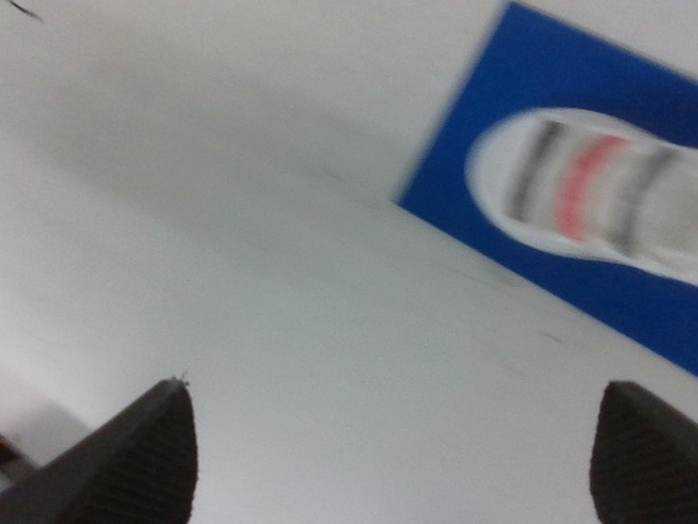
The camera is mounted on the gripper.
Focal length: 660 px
**Question:** What lateral and vertical jog brings the TCP onto the line toward the shoe at pixel (640, 200)?
**Answer:** Right by 0.094 metres, up by 0.013 metres.

**Question:** How much does the wrist need to advance for the fingertips to be even with the shoe at pixel (640, 200)?
**Answer:** 0.126 metres.

